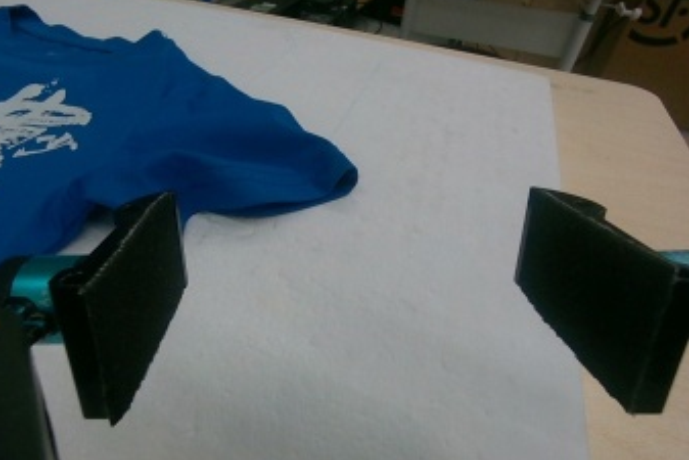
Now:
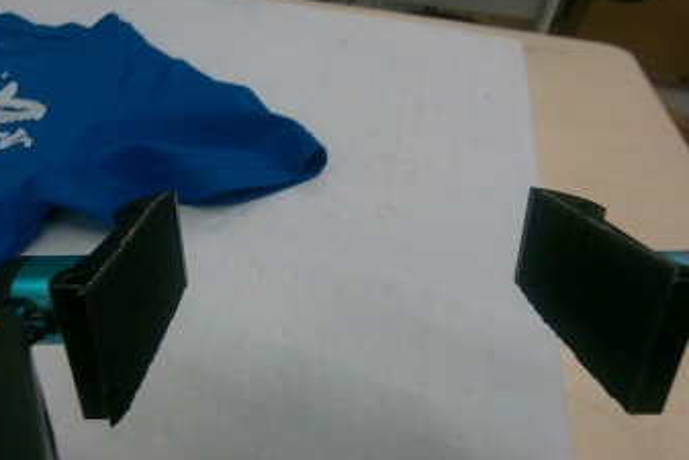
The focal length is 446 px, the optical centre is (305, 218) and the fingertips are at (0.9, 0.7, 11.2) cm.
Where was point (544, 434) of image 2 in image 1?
out of view
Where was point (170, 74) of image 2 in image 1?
[209, 90]
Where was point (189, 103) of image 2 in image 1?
[226, 117]
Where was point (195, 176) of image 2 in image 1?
[231, 187]
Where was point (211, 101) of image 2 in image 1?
[247, 116]
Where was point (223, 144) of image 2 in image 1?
[259, 158]
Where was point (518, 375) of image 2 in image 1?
[539, 401]
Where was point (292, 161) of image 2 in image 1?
[324, 179]
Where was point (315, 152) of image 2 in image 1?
[347, 172]
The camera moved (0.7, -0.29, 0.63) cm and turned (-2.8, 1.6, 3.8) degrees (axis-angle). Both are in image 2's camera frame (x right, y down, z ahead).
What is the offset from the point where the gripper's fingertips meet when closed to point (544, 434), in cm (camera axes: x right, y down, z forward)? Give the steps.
Same point in image 1: out of view, so can't triangulate
Depth by eye ~ 11.8 cm
Right of the camera = (x - centre x) * depth / focal length = (544 - 305) * 11.8 / 446 = 6.3 cm
Down from the camera = (y - centre y) * depth / focal length = (434 - 218) * 11.8 / 446 = 5.7 cm
From the fingertips = (right, down, depth) - fingertips = (6.3, 5.7, 11.8) - (0.9, 0.7, 11.2) = (5.4, 5.0, 0.6) cm
Would the fingertips close on that exact spot? no
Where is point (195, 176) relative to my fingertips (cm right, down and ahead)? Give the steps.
Same point in image 1: (231, 187)
Lens distortion: small
Without the rotation = (231, 187) rotated by (2.8, -1.6, -3.8) degrees = (215, 170)
Parallax in x = 215 - 195 = 20 px
Pixels from centre = 215 - 305 = -90 px
Depth = (focal length * move right - pixels from centre * move ahead) / parallax = (446 * 0.7 - (-90) * 0.63) / 20 = (312.2 - (-56.7)) / 20 = 368.9 / 20 = 18.4 cm
Right of the camera = (x - centre x) * depth / focal length = (195 - 305) * 18.4 / 446 = -4.5 cm
Down from the camera = (y - centre y) * depth / focal length = (176 - 218) * 18.4 / 446 = -1.7 cm
From the fingertips = (right, down, depth) - fingertips = (-4.5, -1.7, 18.4) - (0.9, 0.7, 11.2) = (-5.4, -2.4, 7.2) cm
Would the fingertips close on that exact spot? no
